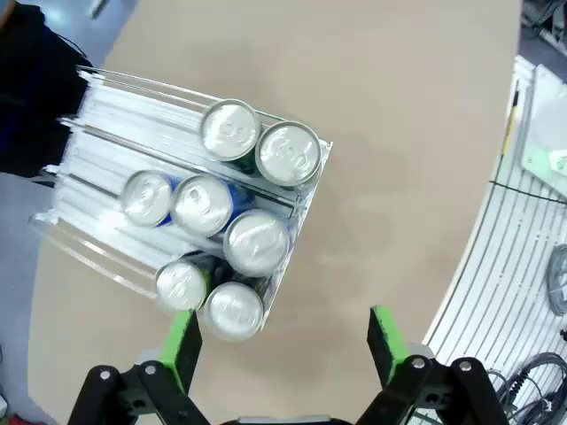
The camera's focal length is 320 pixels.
Measured point to point, point (x=428, y=394) and the silver can tops at (x=254, y=243) are 182 millimetres apart.
Looking through the camera, the silver can tops at (x=254, y=243) are about 251 millimetres away.
By my estimate, point (x=397, y=319) is 385 millimetres from the camera.
Point (x=140, y=64) is more remote from the camera than point (x=140, y=389) by 315 millimetres.
The camera sees point (x=239, y=41) at a depth of 390 millimetres.
The distance from the camera to point (x=428, y=394) is 88 millimetres.
